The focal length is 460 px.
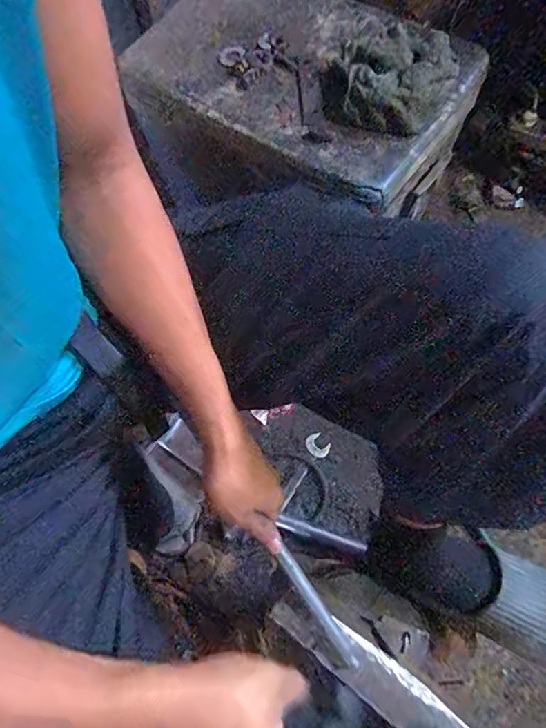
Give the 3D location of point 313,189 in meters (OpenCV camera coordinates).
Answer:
(0.056, -0.249, 0.663)

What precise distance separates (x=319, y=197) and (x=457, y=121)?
0.722ft

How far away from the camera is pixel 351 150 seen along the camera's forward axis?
635 millimetres

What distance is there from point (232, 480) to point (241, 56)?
2.126 ft

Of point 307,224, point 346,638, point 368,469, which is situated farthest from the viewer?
point 368,469

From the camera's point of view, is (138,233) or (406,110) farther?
(406,110)

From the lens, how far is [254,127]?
0.659m

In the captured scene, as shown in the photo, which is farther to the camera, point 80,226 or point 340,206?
point 340,206

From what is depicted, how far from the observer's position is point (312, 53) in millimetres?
709

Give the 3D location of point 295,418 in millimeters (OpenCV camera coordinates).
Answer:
(40, 103, 886)

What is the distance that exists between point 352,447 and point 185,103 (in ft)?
2.066

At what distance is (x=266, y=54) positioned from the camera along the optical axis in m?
0.702

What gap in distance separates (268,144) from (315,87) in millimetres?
120

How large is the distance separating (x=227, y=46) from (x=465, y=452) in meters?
0.741

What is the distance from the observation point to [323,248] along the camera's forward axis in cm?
72.7

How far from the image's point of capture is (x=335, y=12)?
73.1 cm

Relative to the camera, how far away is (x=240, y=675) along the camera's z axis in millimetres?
317

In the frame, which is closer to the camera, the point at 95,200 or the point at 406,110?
the point at 95,200

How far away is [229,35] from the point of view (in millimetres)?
728

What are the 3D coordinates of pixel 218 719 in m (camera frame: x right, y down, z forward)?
(-0.036, 0.232, 0.300)

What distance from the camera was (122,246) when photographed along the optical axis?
1.091 feet

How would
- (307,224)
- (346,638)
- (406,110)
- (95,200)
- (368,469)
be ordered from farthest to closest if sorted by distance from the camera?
(368,469)
(307,224)
(406,110)
(346,638)
(95,200)

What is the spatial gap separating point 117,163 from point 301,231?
448mm
